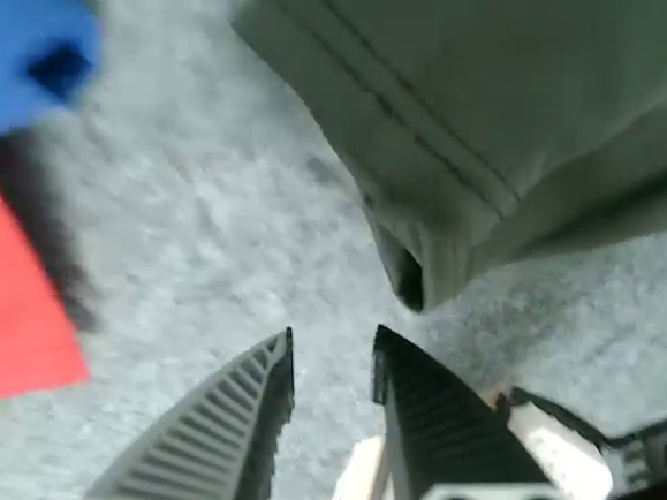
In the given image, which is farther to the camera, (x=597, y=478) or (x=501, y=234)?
(x=597, y=478)

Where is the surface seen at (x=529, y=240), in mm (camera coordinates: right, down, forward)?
(70, -3, 185)

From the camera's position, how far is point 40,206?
0.165 m

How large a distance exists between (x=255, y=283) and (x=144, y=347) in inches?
1.93

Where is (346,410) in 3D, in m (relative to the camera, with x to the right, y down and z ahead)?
(0.005, 0.066, 0.213)

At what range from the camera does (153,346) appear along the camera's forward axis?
0.630 ft

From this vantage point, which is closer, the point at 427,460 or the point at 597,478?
the point at 427,460

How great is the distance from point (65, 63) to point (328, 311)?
0.367ft

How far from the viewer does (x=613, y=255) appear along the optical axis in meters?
0.193

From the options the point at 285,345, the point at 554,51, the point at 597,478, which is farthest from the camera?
the point at 597,478

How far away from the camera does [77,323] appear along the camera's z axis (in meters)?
0.186

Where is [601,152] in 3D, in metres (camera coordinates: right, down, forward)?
(0.089, -0.032, 0.173)

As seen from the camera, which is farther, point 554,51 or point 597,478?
point 597,478

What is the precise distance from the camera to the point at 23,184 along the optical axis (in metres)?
0.162

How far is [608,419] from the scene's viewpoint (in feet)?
0.768

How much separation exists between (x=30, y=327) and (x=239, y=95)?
9.4cm

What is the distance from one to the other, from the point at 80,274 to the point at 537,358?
0.581 feet

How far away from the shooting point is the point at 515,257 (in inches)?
7.40

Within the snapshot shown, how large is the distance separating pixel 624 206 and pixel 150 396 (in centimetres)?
18.9

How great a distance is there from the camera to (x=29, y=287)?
0.494ft

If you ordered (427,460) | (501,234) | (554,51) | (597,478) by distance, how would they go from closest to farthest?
1. (427,460)
2. (554,51)
3. (501,234)
4. (597,478)

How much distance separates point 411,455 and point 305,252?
10.1cm

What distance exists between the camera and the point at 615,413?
23.2 cm
